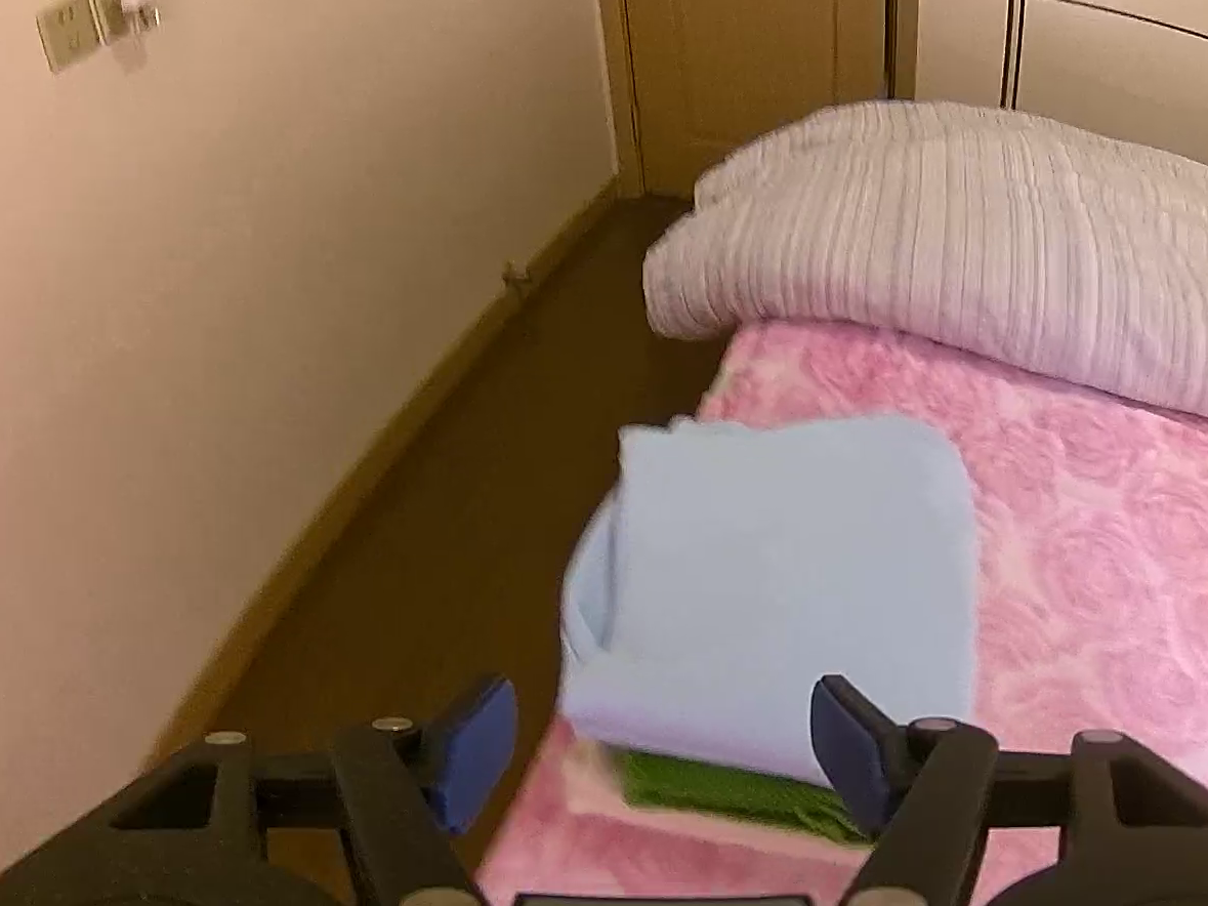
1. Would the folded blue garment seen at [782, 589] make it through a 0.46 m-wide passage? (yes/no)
yes
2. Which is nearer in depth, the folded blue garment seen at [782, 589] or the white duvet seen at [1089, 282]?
the folded blue garment
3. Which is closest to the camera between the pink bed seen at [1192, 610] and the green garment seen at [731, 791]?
the green garment
